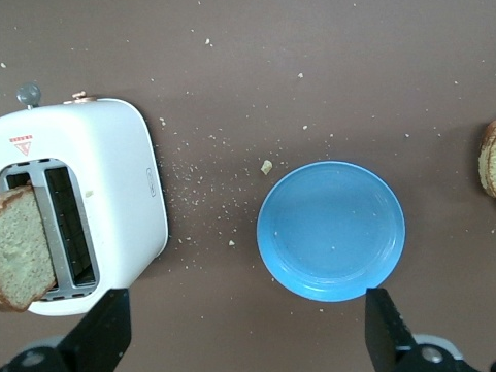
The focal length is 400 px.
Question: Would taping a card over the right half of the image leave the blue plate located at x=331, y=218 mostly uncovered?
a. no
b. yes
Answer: a. no

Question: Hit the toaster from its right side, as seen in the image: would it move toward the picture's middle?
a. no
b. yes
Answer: a. no

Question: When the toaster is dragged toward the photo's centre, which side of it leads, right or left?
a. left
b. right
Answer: b. right

